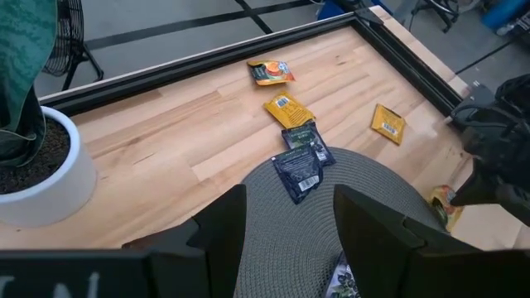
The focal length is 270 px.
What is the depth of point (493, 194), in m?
0.375
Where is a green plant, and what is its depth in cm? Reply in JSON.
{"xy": [28, 16], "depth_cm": 15.8}
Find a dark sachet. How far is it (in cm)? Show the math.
Position in the image: (296, 164)
Endpoints: (282, 181), (320, 165)
Apparent size = sqrt((320 - 282)**2 + (181 - 165)**2) = 41 px
True size ~ 5.8 cm
Depth = focal length * true size / apparent size = 270 * 5.8 / 41 = 38.2 cm
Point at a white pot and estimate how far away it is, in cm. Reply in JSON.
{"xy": [37, 206], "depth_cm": 22.9}
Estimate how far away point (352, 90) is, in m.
0.523
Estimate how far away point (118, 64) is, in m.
1.416
